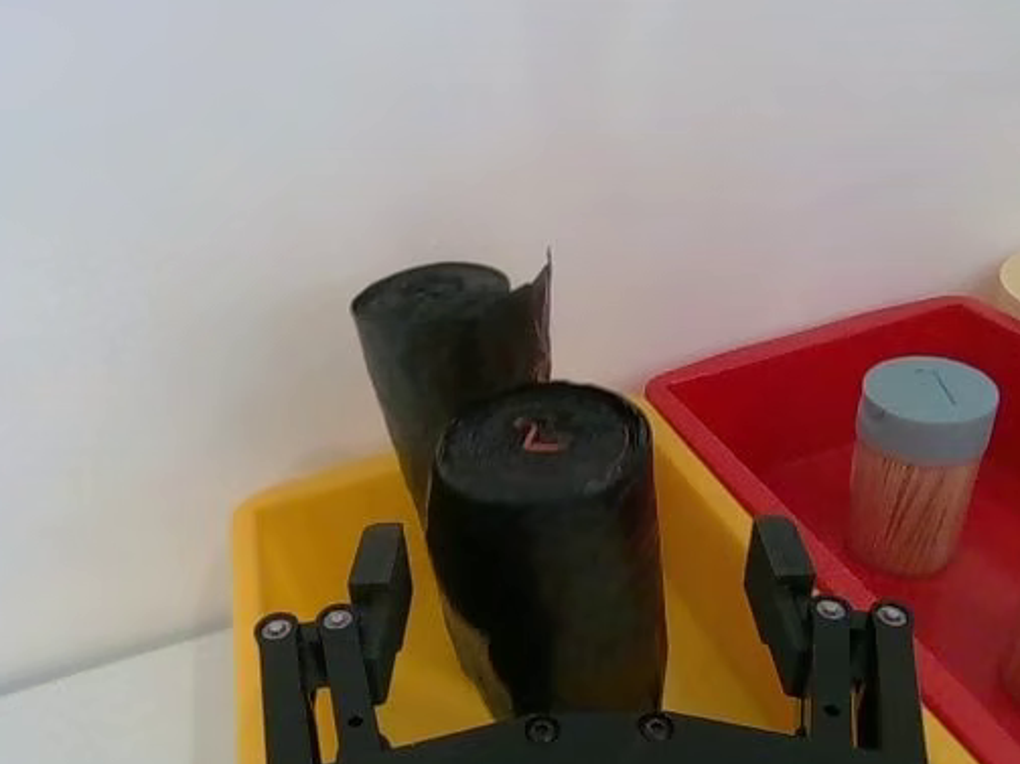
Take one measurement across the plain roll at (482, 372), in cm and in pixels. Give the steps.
Real span ~ 5.6 cm
Edges: (379, 407), (549, 351)
Span in the image = sqrt((549 - 379)**2 + (407 - 351)**2) = 179 px
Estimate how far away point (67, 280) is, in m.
0.281
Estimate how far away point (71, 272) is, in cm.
28.0
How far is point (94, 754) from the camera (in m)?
0.326
